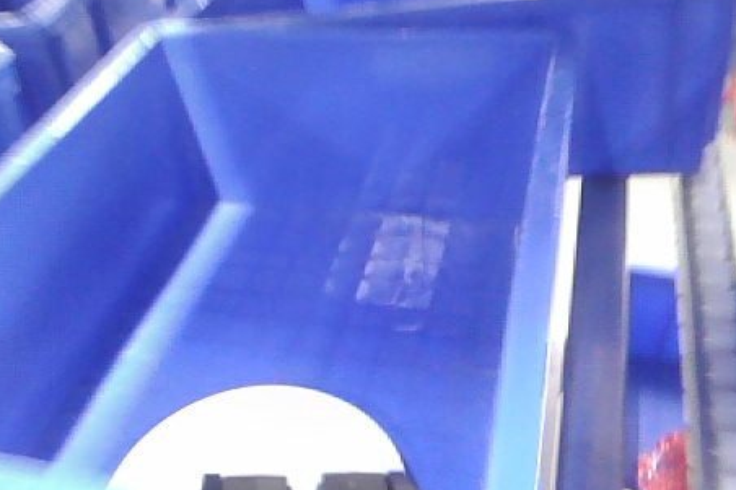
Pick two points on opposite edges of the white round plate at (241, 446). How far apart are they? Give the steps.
Actual size: about 17.6 cm
Endpoints: (140, 437), (401, 461)
Size in the image = sqrt((401 - 140)^2 + (461 - 437)^2) = 262 px
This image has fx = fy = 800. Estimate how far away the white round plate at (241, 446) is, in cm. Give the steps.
Distance = focal length * actual size / size in the image = 800 * 17.6 / 262 = 53.7 cm
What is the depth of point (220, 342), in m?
0.641
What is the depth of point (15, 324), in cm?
53.9
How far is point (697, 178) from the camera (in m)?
0.728
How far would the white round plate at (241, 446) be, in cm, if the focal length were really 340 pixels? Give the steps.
Distance = focal length * actual size / size in the image = 340 * 17.6 / 262 = 22.8 cm
